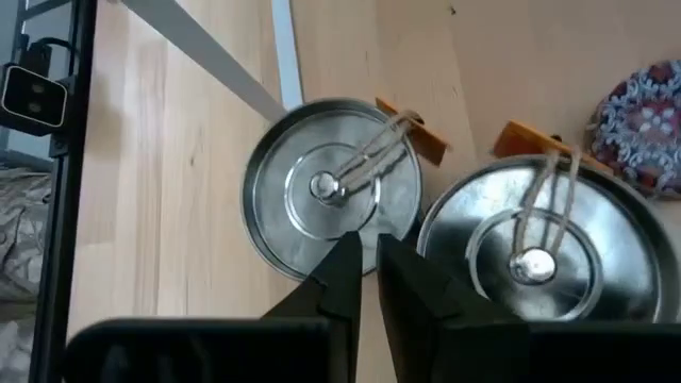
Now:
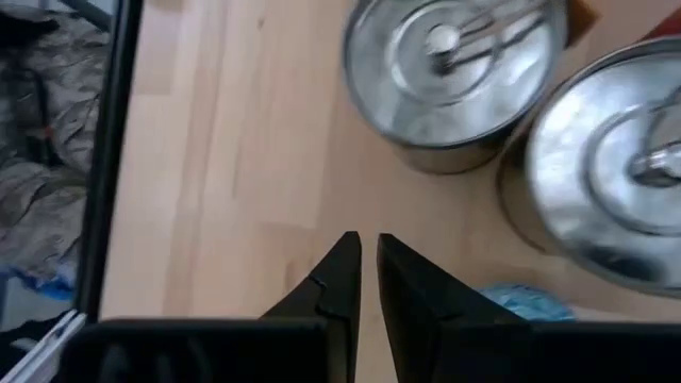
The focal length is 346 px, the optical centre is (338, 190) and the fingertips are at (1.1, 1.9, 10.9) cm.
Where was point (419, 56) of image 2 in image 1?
[311, 198]
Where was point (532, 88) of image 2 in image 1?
[411, 211]
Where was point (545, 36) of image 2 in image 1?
[410, 166]
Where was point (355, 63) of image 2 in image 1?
[258, 216]
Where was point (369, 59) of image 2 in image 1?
[268, 207]
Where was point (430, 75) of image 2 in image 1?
[322, 213]
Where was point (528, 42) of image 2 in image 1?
[398, 172]
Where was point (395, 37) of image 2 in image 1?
[288, 183]
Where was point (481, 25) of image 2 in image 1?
[357, 162]
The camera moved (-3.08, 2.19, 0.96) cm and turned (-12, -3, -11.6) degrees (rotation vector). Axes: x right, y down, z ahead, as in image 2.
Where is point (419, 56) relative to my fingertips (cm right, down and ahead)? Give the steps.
Match in image 1: (311, 198)
Lens distortion: small
Corrected for the turn = (311, 198) rotated by (12, 3, 11.6) degrees = (335, 121)
Parallax in x = 335 - 419 = -84 px
Pixels from centre = 335 - 338 = -3 px
Depth = (focal length * move right - pixels from centre * move ahead) / parallax = (346 * (-3.08) - (-3) * 0.96) / (-84) = (-1065.68 - (-2.88)) / (-84) = -1062.8 / (-84) = 12.7 cm
Right of the camera = (x - centre x) * depth / focal length = (419 - 338) * 12.7 / 346 = 3.0 cm
Down from the camera = (y - centre y) * depth / focal length = (56 - 190) * 12.7 / 346 = -4.9 cm
From the fingertips = (right, down, depth) - fingertips = (3.0, -4.9, 12.7) - (1.1, 1.9, 10.9) = (1.9, -6.8, 1.8) cm
Would the fingertips close on that exact spot? no
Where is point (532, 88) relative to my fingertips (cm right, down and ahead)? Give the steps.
Match in image 1: (411, 211)
Lens distortion: small
Corrected for the turn = (411, 211) rotated by (12, 3, 11.6) degrees = (432, 155)
Parallax in x = 432 - 532 = -100 px
Pixels from centre = 432 - 338 = 94 px
Depth = (focal length * move right - pixels from centre * move ahead) / parallax = (346 * (-3.08) - 94 * 0.96) / (-100) = (-1065.68 - 90.24) / (-100) = -1155.92 / (-100) = 11.6 cm
Right of the camera = (x - centre x) * depth / focal length = (532 - 338) * 11.6 / 346 = 6.5 cm
Down from the camera = (y - centre y) * depth / focal length = (88 - 190) * 11.6 / 346 = -3.4 cm
From the fingertips = (right, down, depth) - fingertips = (6.5, -3.4, 11.6) - (1.1, 1.9, 10.9) = (5.4, -5.3, 0.7) cm
Would the fingertips close on that exact spot? no
